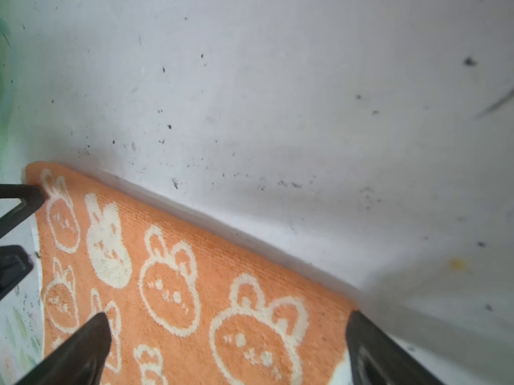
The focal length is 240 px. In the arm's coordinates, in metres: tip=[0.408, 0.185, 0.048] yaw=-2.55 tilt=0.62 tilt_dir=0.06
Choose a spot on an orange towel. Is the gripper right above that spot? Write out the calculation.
Orange towel: pixel (218, 321)
Spot straight below the gripper: (254, 291)
Gap right in the image ≈ -0.021 m
Gap up in the image ≈ -0.023 m
Image right, in the arm's axes = (cos(yaw), sin(yaw)) = (cos(-2.55), sin(-2.55)) = (-0.830, -0.558)
Image up, in the arm's axes = (-sin(yaw), cos(yaw)) = (0.558, -0.830)
Move = gap right × image right + gap up × image up = -0.021 × (-0.830, -0.558) + (-0.023) × (0.558, -0.830) = (0.005, 0.031) m
Target = tip + move = (0.408, 0.185) + (0.005, 0.031) = (0.413, 0.216) m
Distance to move = √(0.005² + 0.031²) = 0.031 m
Lined up (within 0.02 m)? 0.031 ≥ 0.02, so no
